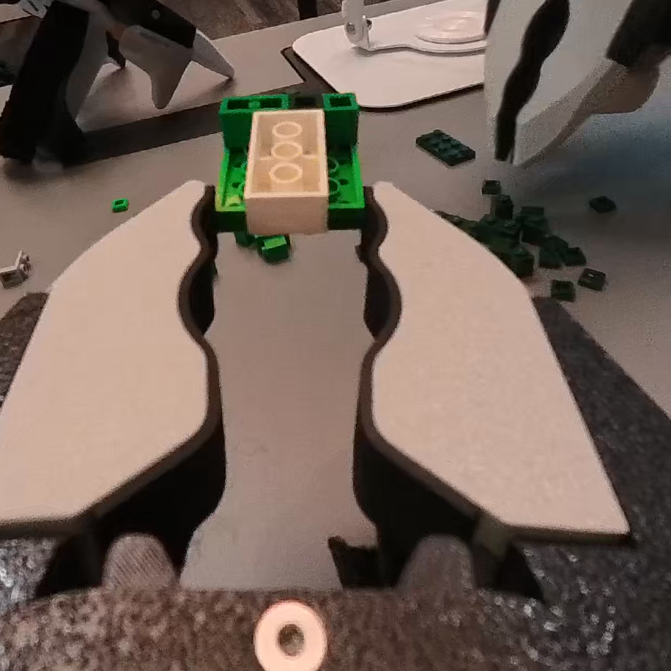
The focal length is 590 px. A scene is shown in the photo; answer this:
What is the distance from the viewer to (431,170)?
0.307 meters

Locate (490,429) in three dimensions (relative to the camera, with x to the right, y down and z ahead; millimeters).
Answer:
(19, 10, 78)

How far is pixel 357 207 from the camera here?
0.121m

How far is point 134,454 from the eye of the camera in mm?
71

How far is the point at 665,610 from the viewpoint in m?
0.064

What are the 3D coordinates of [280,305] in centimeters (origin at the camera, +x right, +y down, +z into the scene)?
(-2.3, -1.5, 24.5)

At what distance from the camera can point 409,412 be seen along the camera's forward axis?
0.078 metres

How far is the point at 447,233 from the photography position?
0.360ft

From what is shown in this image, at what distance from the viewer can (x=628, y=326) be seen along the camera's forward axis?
8.81 inches

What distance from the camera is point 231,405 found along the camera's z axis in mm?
212

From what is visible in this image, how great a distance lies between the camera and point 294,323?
0.778 ft
